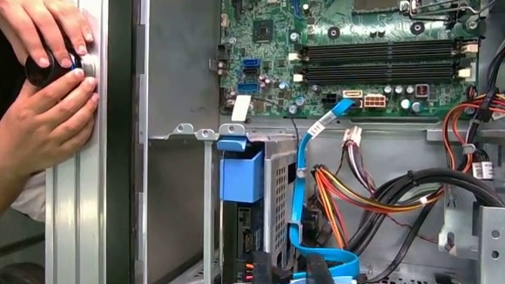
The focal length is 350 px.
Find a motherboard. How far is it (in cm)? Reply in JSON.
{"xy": [360, 11], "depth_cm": 32.3}
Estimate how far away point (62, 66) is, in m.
0.41
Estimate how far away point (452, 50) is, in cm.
29.7
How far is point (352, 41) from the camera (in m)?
0.33
